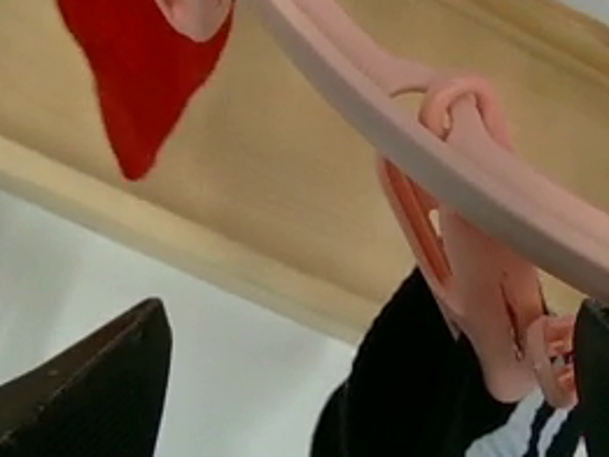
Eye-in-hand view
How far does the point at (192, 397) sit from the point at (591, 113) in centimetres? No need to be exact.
31
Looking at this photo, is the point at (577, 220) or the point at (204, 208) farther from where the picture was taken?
point at (204, 208)
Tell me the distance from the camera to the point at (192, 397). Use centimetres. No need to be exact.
51
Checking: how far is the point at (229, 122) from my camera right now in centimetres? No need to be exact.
54
